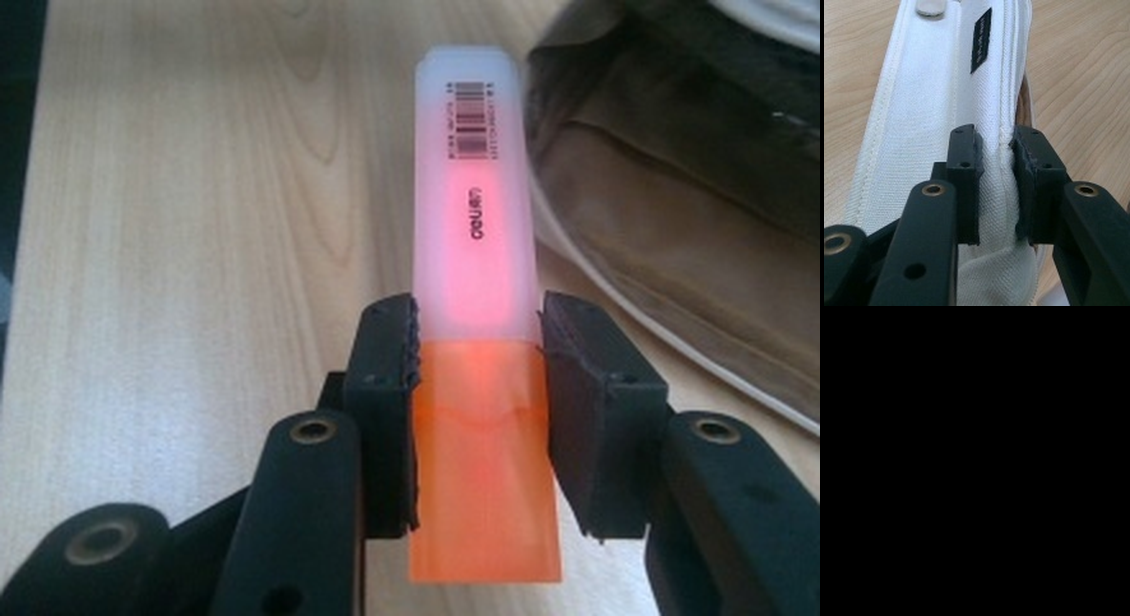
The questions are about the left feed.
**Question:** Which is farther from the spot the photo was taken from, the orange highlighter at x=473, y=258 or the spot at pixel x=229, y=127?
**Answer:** The spot at pixel x=229, y=127.

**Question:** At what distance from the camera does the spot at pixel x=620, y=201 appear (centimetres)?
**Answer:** 16.3 cm.

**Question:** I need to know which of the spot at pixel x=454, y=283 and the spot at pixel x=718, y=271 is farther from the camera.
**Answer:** The spot at pixel x=718, y=271.

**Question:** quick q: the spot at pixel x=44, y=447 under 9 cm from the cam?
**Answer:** No.

